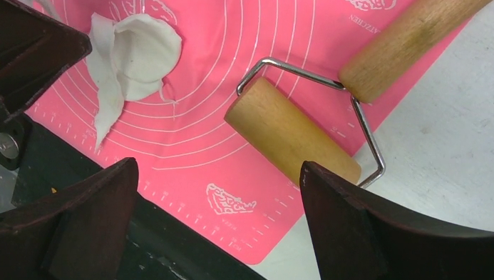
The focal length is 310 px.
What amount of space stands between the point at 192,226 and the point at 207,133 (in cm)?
10.0

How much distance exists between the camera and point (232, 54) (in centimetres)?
22.6

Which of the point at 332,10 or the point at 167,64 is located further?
the point at 167,64

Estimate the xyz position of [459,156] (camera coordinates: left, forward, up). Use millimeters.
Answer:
(-143, 219, -11)

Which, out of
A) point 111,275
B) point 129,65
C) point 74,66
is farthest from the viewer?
point 74,66

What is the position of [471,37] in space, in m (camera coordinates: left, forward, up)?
(-0.134, 0.191, 0.061)

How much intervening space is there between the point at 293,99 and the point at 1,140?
309 mm

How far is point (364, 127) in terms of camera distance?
0.693 ft

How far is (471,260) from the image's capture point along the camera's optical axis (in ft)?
0.171

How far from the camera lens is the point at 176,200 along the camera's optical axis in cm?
29.2

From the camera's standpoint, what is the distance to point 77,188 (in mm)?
99

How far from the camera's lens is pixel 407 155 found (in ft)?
0.745

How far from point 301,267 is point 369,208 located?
22.2cm

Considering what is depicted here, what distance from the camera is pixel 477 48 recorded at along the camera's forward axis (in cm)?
19.3

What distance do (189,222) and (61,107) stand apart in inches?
6.52

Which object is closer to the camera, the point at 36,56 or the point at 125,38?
the point at 36,56

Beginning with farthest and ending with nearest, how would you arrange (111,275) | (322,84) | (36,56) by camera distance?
(322,84)
(36,56)
(111,275)

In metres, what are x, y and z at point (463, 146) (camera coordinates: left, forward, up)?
(-0.144, 0.216, -0.004)

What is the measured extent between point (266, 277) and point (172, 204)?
0.114m

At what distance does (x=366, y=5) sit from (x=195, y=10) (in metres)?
0.116

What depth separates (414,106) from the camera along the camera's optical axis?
21.3 centimetres

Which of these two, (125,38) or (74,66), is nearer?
(125,38)

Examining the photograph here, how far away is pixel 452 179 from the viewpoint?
8.93 inches
